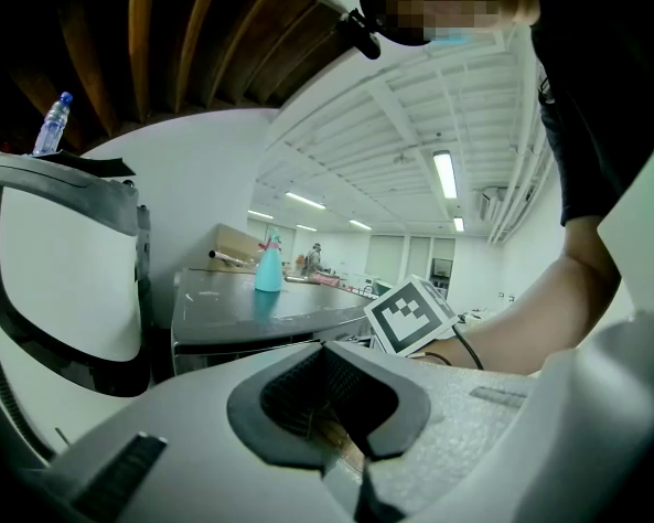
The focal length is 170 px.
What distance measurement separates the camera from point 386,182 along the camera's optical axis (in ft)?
9.864

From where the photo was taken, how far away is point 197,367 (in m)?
0.163

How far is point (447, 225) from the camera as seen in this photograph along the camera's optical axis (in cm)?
408.5

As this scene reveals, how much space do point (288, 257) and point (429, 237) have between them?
15.402 feet

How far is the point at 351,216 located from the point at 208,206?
4307mm

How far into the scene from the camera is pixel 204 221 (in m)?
1.272

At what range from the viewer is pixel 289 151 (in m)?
2.443

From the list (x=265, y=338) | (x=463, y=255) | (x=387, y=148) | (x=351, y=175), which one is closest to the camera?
(x=265, y=338)

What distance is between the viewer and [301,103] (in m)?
1.218

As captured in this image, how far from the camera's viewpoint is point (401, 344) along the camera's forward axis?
0.141 meters

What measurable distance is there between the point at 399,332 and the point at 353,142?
2644 millimetres

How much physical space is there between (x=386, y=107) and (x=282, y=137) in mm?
1316

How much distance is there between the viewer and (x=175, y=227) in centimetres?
108.4

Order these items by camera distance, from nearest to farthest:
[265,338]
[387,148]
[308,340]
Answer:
[265,338]
[308,340]
[387,148]

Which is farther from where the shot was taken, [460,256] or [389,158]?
[460,256]

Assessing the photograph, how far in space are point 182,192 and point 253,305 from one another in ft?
4.763

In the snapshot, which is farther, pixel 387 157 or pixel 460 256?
pixel 460 256

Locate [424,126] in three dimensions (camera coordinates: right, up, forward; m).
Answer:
(1.158, 1.585, 1.456)

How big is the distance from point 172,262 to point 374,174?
10.653 ft

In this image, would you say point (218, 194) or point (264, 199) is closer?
point (218, 194)

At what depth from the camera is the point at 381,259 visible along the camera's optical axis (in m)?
5.286

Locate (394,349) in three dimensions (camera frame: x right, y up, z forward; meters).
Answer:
(0.064, -0.084, 0.143)

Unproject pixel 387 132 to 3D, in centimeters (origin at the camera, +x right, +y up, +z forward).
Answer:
(78.8, 164.3, 172.9)
